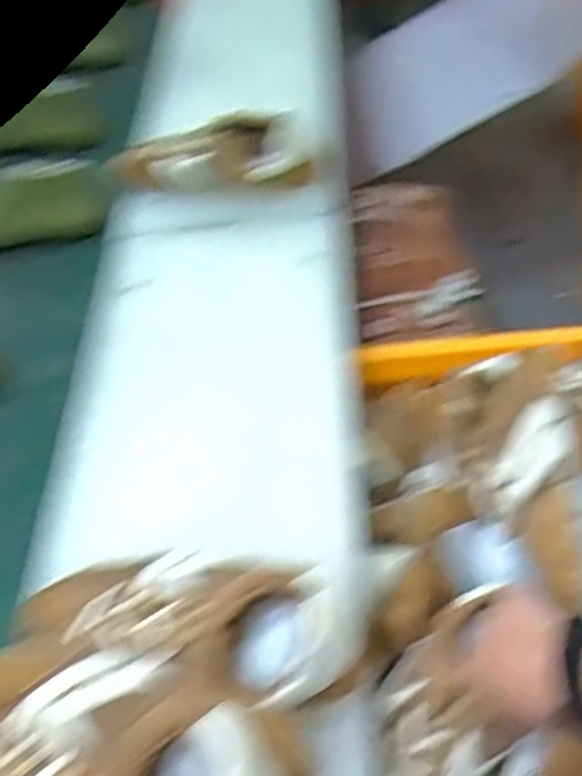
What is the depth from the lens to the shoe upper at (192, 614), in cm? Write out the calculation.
Opposite edges: (0, 654), (349, 661)
Physical span across the line of sight ≈ 23.1 cm
Span in pixels = sqrt((349 - 0)^2 + (661 - 654)^2) = 349 px
Focal length ≈ 770 px
Depth = focal length * physical span / span in pixels = 770 * 23.1 / 349 = 51.0 cm
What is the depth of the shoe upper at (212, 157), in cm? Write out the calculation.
Opposite edges: (108, 165), (316, 156)
Physical span across the line of sight ≈ 23.5 cm
Span in pixels = sqrt((316 - 108)^2 + (165 - 156)^2) = 208 px
Depth = focal length * physical span / span in pixels = 770 * 23.5 / 208 = 87.0 cm
